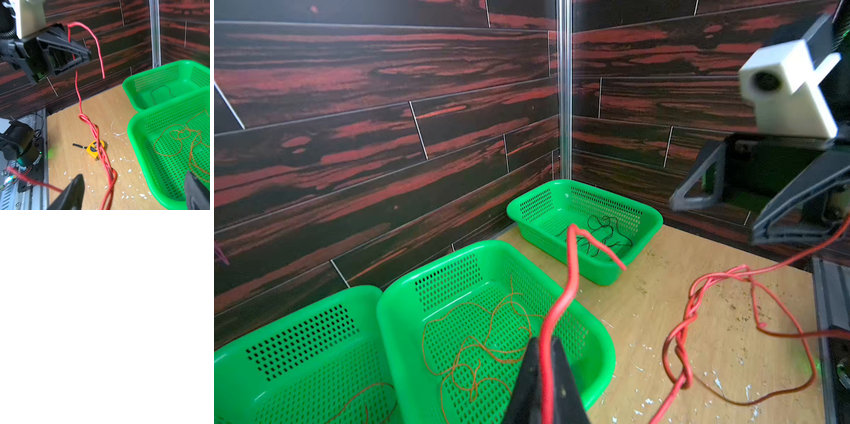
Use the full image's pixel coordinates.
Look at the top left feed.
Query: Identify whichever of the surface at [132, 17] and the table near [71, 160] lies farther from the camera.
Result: The surface at [132, 17]
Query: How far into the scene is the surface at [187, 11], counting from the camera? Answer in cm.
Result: Approximately 54.5 centimeters
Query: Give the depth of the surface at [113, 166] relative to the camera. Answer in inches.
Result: Approximately 17.6 inches
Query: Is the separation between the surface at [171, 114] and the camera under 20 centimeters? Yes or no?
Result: No
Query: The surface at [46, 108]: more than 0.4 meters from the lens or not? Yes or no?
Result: Yes
